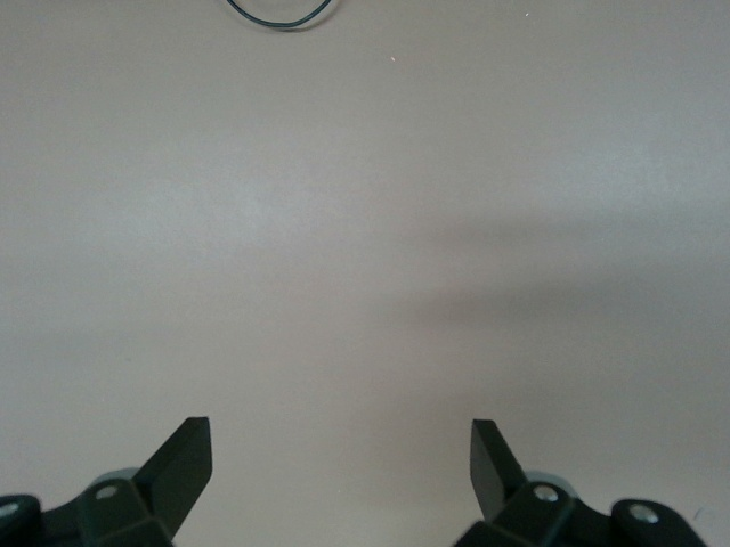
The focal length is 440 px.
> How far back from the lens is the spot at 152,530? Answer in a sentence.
I'd say 8.1 centimetres.
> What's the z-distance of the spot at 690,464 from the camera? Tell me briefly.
Estimated at 57.0 centimetres.
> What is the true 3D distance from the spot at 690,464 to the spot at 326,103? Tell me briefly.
Looks like 65.2 centimetres.
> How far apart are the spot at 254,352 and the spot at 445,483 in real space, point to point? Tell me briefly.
30.7 centimetres
